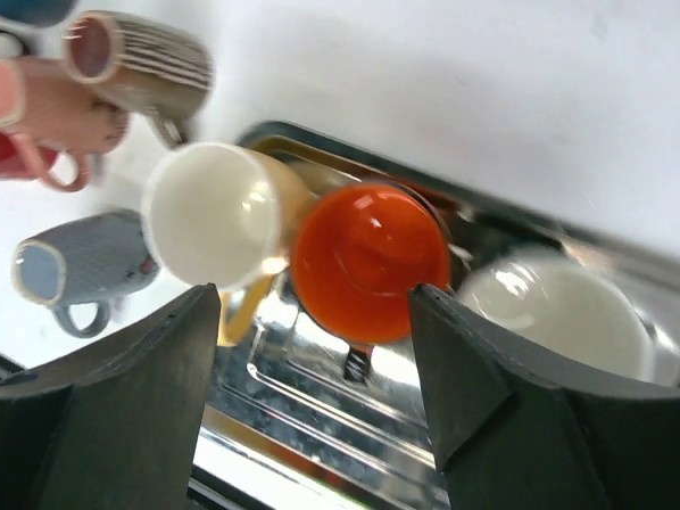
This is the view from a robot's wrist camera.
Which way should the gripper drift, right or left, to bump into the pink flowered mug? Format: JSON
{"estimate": "left"}
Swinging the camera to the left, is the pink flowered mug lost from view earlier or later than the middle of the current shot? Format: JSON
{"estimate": "later"}
